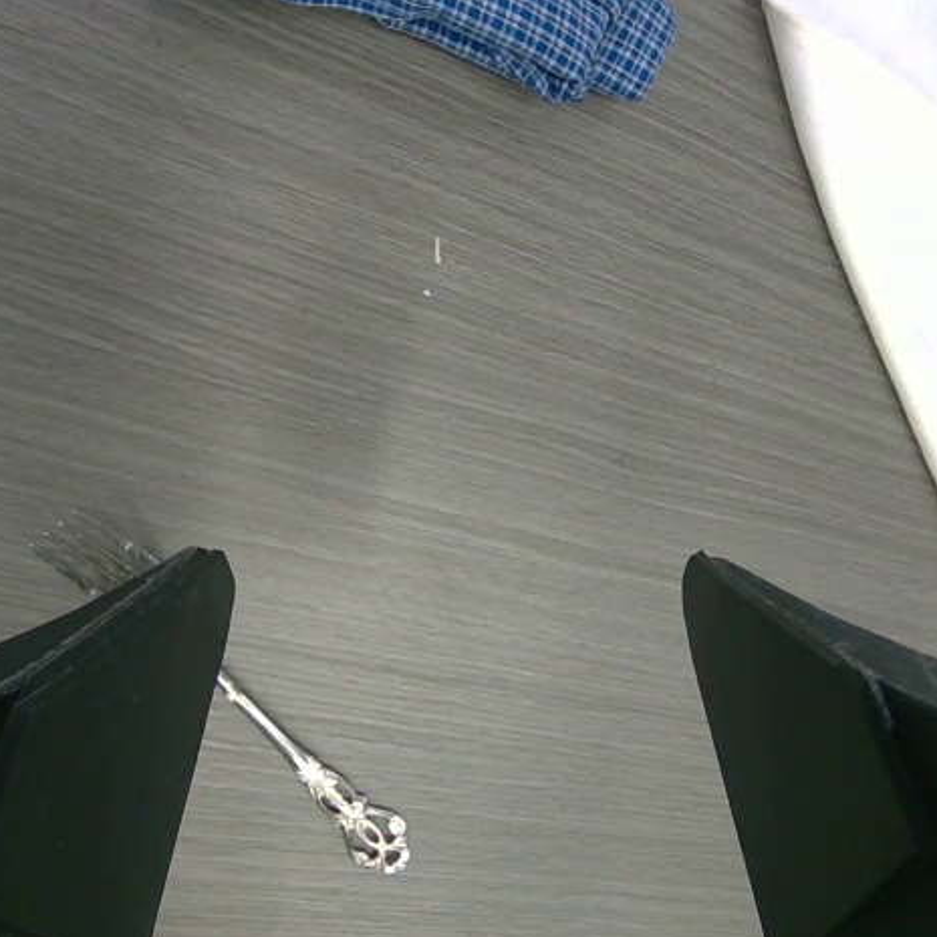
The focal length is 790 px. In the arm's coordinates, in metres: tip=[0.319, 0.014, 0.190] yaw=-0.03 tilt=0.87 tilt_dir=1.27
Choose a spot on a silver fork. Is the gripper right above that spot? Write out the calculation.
Silver fork: at (83, 551)
Going straight down, the gripper lands at: (325, 493)
Error right in the image ≈ -0.088 m
Error up in the image ≈ -0.019 m
Image right, in the arm's axes = (cos(yaw), sin(yaw)) = (cos(-0.03), sin(-0.03)) = (1.000, -0.030)
Image up, in the arm's axes = (-sin(yaw), cos(yaw)) = (0.030, 1.000)
Move = error right * image right + error up * image up = -0.088 * (1.000, -0.030) + (-0.019) * (0.030, 1.000) = (-0.089, -0.016) m
Goal = tip + move = (0.319, 0.014) + (-0.089, -0.016) = (0.230, -0.002) m
Distance to move = sqrt((-0.089)^2 + (-0.016)^2) = 0.090 m
Lined up (within 0.02 m)? 0.090 >= 0.02, so no
